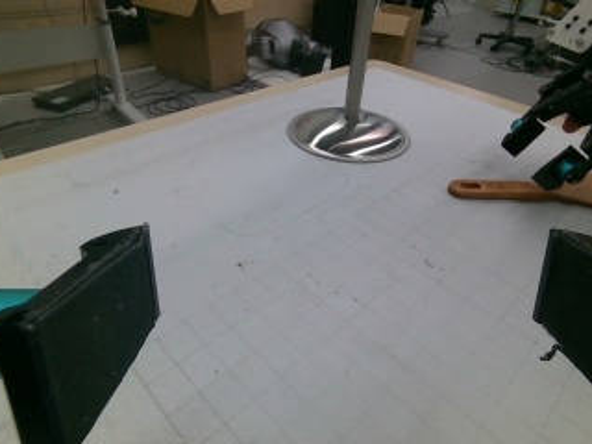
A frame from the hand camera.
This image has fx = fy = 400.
Between the point at column 176, row 224 and the point at column 172, row 36, the object deeper in the scene is the point at column 172, row 36.
A string stretched from the point at column 531, row 241 to the point at column 176, row 224 would measure 30.8 cm.
The point at column 428, row 43 sits deeper in the scene than the point at column 76, row 93, by 135.5 cm.
Comparing how far the point at column 370, row 154 and the point at column 483, row 230 are from the camera, the farther is the point at column 370, row 154.
The real-world distance between the point at column 370, row 154 and the point at column 76, row 93 is approximately 218.3 cm.
The point at column 531, row 241 is at a depth of 34.4 cm.
As the crow flies, the point at column 172, row 36 to the point at column 483, row 230 is 240.7 cm.
